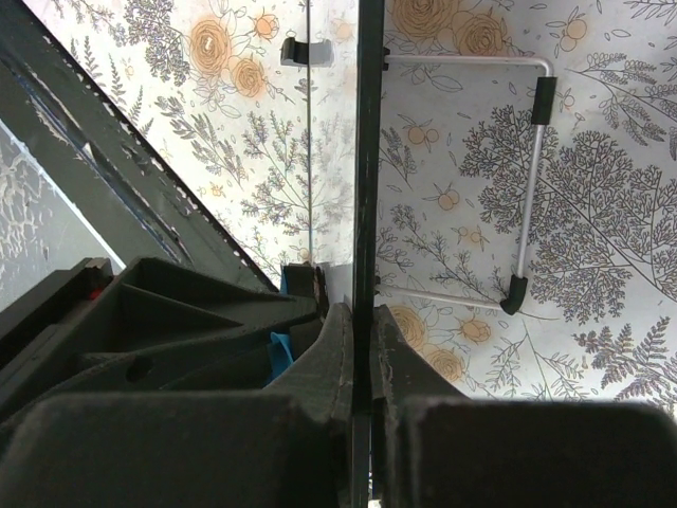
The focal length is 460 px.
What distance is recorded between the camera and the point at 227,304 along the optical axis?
0.197 m

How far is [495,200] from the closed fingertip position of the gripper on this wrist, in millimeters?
167

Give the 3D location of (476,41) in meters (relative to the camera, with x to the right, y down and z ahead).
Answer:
(0.080, -0.123, 0.261)

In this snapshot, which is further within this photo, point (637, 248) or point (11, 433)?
point (637, 248)

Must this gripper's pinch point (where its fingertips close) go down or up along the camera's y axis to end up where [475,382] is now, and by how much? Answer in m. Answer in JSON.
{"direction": "down", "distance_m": 0.073}

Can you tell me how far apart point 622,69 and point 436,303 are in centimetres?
17.7

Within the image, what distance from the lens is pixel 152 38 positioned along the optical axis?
37.6 centimetres

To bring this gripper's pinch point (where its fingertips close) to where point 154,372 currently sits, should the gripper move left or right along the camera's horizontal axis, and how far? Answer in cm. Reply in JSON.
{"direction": "left", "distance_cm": 6.7}

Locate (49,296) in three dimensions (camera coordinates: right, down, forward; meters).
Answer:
(-0.097, 0.014, 0.159)

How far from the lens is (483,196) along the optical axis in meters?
0.283

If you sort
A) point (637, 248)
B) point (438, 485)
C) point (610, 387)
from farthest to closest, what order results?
1. point (610, 387)
2. point (637, 248)
3. point (438, 485)

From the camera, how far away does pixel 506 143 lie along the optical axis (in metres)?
0.268

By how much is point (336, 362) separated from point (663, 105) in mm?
234

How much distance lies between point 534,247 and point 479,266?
0.037 m

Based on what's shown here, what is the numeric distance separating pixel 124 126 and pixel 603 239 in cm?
39.3

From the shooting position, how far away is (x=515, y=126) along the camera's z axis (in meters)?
0.263

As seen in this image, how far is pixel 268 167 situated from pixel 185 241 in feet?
0.389

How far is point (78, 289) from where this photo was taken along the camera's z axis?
0.583ft

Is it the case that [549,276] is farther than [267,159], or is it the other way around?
[267,159]

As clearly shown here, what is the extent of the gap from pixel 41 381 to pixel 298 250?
0.244m

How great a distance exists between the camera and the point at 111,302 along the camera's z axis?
166 millimetres

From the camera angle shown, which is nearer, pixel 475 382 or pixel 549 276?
pixel 549 276

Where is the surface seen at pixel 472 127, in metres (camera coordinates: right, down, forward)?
(0.082, -0.077, 0.275)

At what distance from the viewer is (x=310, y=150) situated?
33.4cm

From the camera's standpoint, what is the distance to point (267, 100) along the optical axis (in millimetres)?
340

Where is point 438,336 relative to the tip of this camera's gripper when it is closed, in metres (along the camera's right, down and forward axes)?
(0.063, 0.040, 0.176)

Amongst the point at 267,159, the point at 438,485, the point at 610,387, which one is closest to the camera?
the point at 438,485
